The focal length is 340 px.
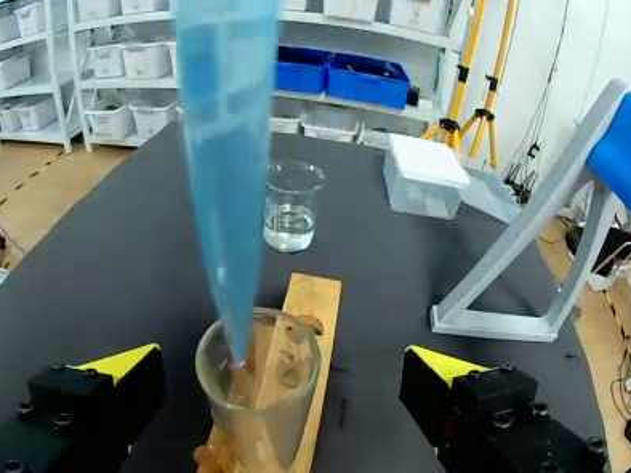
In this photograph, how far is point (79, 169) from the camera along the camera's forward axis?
1.835 meters

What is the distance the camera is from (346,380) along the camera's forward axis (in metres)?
0.264

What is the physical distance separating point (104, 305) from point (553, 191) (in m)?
0.404

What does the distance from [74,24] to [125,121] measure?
2.600ft

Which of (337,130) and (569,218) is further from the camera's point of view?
(569,218)

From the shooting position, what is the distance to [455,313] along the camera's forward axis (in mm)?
298

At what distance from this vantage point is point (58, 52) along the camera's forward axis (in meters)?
1.869

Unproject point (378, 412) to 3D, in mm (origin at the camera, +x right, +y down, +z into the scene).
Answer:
(53, 141, 243)

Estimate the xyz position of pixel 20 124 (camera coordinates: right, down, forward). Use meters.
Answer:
(-2.580, -0.997, 2.003)

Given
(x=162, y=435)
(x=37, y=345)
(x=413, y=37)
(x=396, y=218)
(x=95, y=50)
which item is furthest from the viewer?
(x=95, y=50)

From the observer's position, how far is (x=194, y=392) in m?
0.236

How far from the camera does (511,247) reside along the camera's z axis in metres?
0.243

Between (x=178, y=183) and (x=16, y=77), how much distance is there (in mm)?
3017

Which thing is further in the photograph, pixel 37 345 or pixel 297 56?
pixel 297 56

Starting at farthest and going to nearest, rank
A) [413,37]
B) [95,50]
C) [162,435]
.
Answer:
1. [95,50]
2. [413,37]
3. [162,435]

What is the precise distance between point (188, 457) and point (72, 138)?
2.907 meters

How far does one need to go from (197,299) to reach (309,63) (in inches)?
74.99

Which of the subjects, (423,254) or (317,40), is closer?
(423,254)

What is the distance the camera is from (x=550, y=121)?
1946 millimetres

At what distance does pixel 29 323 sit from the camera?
9.47 inches

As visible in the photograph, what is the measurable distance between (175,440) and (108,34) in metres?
2.776

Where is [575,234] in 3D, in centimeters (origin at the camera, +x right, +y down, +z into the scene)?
(124.5, -0.2, 125.7)

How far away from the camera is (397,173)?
447mm
